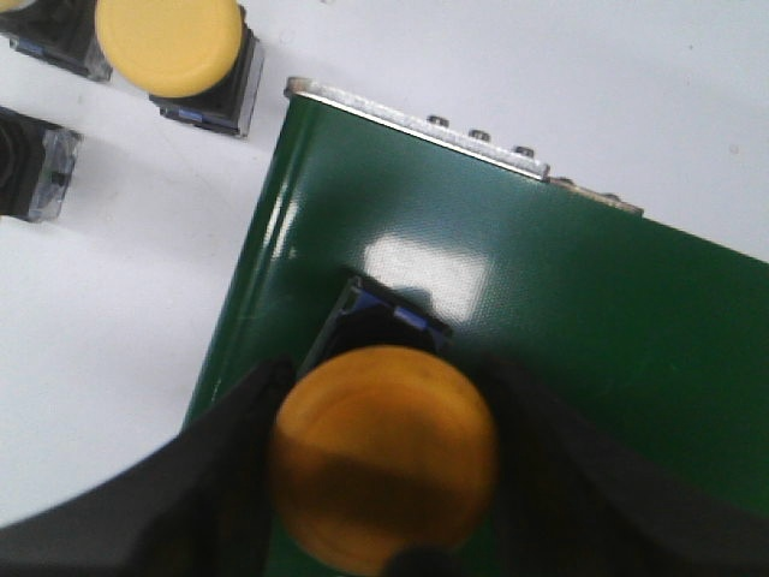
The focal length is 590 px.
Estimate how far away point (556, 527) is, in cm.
8.7
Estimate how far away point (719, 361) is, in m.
0.187
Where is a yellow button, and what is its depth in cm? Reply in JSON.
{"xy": [174, 47], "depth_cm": 16.1}
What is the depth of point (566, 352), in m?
0.183
